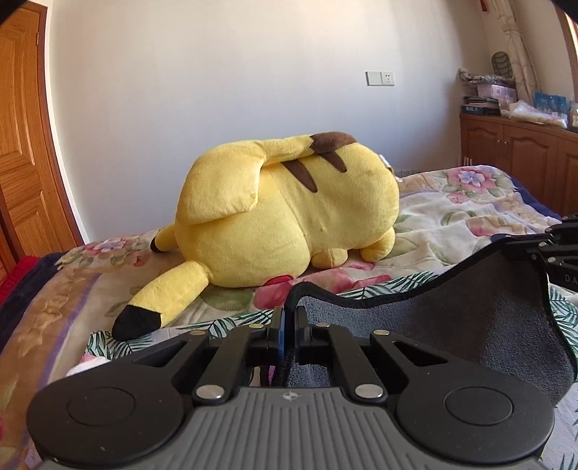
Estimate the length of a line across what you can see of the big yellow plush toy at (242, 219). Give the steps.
Actual size ≈ 21.0 cm
Endpoints: (219, 145), (263, 284)
Size in the image = √((263 − 219)² + (284 − 145)²) = 146 px
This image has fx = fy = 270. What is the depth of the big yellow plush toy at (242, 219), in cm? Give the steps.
Distance = focal length × actual size ÷ size in the image = 270 × 21.0 ÷ 146 = 38.8 cm
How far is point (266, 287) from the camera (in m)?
0.38
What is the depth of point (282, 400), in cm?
5.7
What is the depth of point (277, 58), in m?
1.04
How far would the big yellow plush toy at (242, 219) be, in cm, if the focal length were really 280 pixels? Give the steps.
Distance = focal length × actual size ÷ size in the image = 280 × 21.0 ÷ 146 = 40.3 cm
